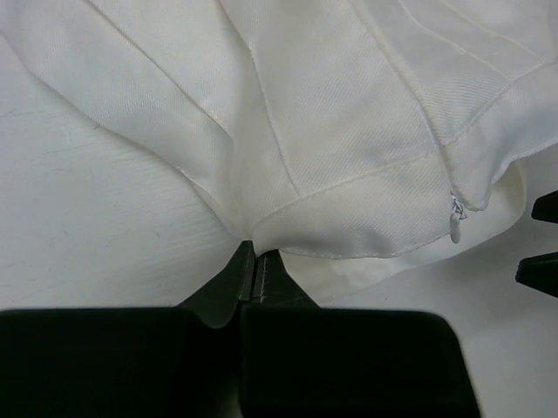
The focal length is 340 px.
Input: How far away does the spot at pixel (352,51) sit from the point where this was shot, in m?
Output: Around 0.148 m
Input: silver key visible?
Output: Nope
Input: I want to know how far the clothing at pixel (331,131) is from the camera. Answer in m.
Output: Around 0.139 m
